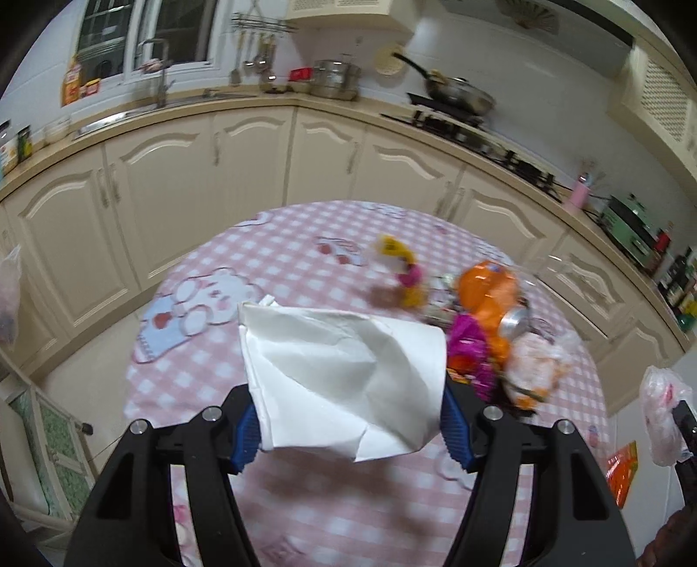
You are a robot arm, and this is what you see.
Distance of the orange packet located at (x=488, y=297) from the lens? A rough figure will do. about 10 in
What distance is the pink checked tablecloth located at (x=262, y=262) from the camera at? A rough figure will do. about 11 in
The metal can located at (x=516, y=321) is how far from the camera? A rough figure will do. about 9 in
